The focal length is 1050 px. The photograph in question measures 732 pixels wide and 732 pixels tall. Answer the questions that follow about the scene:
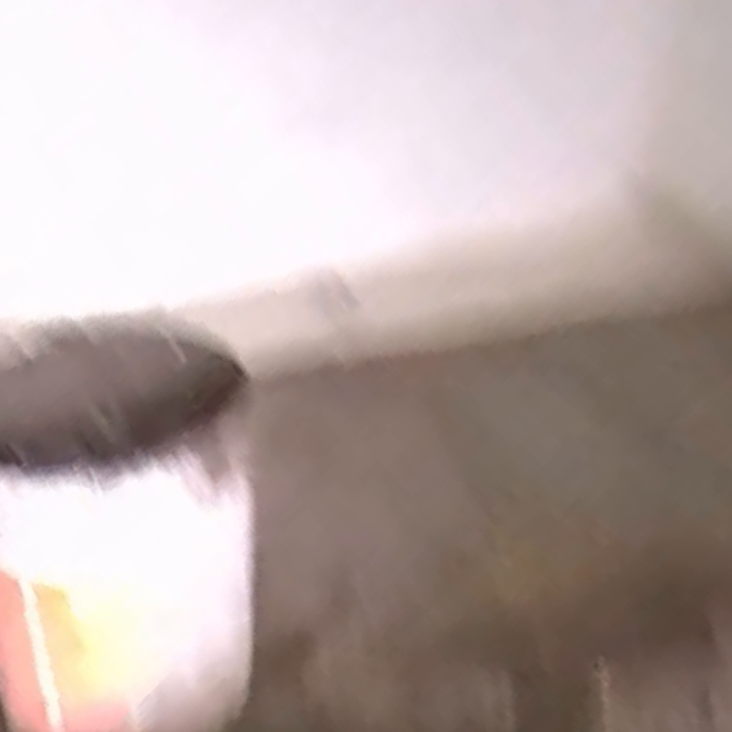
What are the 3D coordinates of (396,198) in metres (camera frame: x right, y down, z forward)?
(0.049, -0.269, 1.690)

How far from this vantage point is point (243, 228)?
176.1 centimetres

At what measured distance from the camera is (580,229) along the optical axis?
5.361 feet

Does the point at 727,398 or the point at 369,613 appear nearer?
the point at 369,613

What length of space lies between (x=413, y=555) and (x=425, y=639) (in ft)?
0.560

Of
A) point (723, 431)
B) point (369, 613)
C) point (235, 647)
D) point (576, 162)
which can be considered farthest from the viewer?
point (576, 162)

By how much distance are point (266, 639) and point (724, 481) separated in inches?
22.97

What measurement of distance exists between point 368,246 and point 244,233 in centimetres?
21.0

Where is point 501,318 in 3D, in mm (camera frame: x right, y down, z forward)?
(220, -77, 1724)

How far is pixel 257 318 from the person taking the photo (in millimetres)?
1768

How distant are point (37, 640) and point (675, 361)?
958 mm

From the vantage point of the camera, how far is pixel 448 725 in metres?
1.037

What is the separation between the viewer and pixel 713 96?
1.199 m

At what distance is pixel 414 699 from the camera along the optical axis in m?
1.074

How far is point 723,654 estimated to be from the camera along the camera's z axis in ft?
3.236

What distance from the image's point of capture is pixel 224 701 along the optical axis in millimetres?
1042

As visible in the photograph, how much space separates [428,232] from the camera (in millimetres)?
1710

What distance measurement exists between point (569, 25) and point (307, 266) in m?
0.675

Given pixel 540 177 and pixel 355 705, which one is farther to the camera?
pixel 540 177

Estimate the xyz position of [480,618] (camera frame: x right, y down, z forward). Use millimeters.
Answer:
(131, 290, 1209)

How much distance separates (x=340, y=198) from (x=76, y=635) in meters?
0.956

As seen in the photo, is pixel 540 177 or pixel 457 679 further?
pixel 540 177

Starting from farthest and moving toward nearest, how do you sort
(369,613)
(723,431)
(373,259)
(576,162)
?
(373,259)
(576,162)
(723,431)
(369,613)
